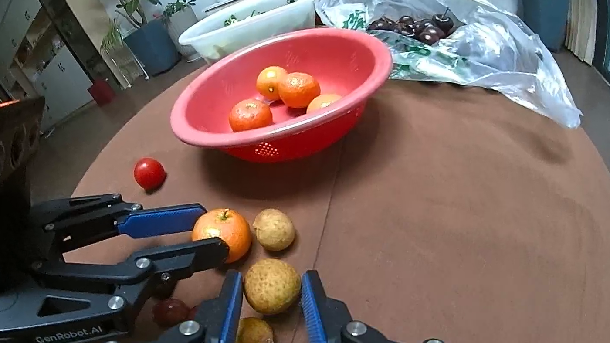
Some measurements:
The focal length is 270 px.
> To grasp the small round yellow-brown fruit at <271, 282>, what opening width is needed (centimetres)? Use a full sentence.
The width of the small round yellow-brown fruit at <271, 282> is 2.7 centimetres.
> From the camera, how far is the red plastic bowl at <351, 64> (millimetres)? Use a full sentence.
In this image, the depth of the red plastic bowl at <351, 64> is roughly 227 millimetres.
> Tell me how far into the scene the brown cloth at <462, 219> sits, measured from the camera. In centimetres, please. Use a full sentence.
The brown cloth at <462, 219> sits 13.8 centimetres from the camera.
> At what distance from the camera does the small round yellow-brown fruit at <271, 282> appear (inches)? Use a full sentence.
Relative to the camera, the small round yellow-brown fruit at <271, 282> sits at a depth of 4.6 inches.
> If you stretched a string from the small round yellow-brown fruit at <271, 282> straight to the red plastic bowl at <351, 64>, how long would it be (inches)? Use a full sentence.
The small round yellow-brown fruit at <271, 282> and the red plastic bowl at <351, 64> are 8.8 inches apart.
